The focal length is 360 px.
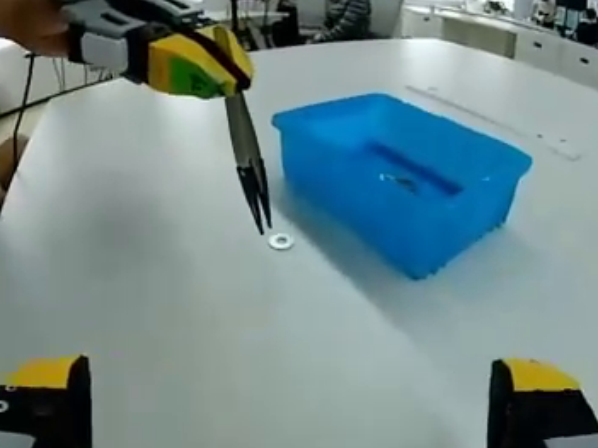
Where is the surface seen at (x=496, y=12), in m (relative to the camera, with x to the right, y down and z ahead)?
(3.031, -3.143, 4.153)

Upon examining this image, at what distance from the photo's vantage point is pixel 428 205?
16.9 centimetres

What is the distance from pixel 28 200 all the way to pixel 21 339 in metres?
0.188

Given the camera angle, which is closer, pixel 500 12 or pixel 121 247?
pixel 121 247

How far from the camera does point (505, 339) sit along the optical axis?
160 mm

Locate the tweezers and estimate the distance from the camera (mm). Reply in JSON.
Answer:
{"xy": [247, 171], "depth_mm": 187}

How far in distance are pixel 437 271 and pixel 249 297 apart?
0.111 meters

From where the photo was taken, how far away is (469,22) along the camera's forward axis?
98.51 inches

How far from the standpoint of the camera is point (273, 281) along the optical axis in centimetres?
20.4

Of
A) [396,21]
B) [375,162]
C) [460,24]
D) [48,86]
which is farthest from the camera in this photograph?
[48,86]

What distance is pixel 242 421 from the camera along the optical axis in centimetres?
13.6

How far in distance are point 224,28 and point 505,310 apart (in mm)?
226

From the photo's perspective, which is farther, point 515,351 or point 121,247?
point 121,247

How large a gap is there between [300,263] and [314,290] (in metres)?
0.024

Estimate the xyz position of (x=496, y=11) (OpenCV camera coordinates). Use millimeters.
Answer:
(3033, -3171, 4144)

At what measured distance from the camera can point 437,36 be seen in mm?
2711

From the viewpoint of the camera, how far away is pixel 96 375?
5.82 inches

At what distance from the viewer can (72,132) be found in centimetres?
43.3
